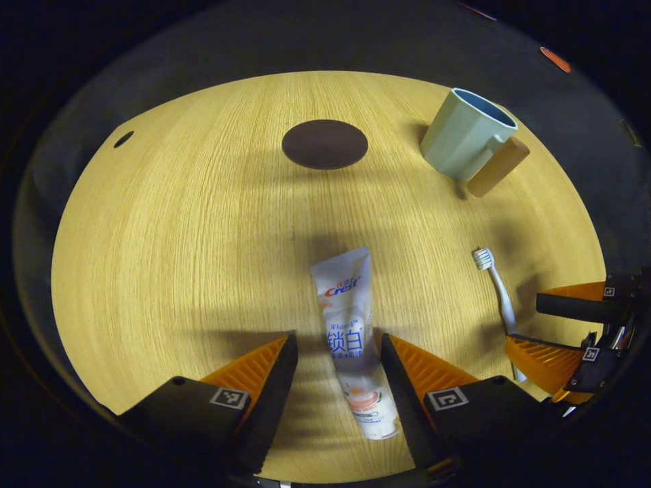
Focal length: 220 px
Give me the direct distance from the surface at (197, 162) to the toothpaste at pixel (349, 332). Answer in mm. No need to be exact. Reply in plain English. About 229 mm, straight-line.
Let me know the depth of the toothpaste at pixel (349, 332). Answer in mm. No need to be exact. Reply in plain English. Its depth is about 120 mm.
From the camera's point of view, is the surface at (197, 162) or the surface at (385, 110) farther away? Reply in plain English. the surface at (385, 110)
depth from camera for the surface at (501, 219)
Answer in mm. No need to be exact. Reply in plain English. Close to 170 mm.
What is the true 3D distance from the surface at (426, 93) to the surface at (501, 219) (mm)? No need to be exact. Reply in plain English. Around 278 mm, point to point.
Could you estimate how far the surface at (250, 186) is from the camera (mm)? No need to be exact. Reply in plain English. Estimated at 175 mm.
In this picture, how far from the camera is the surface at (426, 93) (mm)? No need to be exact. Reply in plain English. The camera is 255 mm from the surface at (426, 93).
